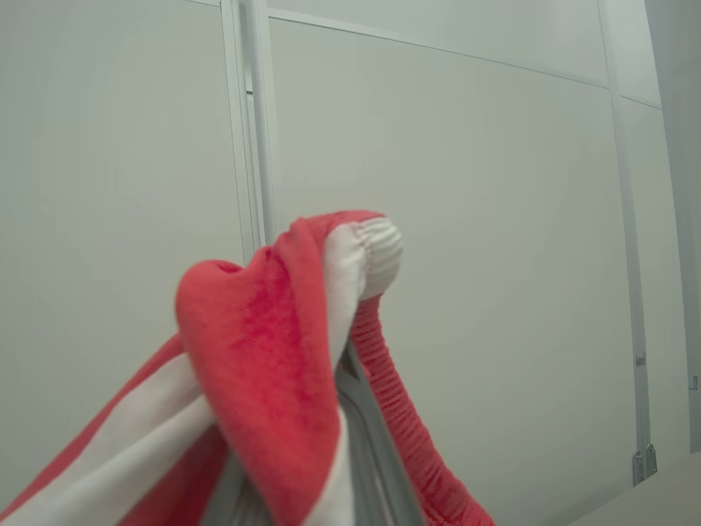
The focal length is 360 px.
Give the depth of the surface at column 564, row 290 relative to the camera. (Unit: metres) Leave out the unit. 0.874
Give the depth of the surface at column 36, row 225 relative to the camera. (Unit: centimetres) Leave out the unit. 43.9
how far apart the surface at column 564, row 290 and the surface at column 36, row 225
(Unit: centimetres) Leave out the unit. 101.8
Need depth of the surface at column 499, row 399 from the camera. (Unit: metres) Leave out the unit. 0.769
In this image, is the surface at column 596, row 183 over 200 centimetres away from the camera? no
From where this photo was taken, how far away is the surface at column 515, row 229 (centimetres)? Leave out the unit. 82.3
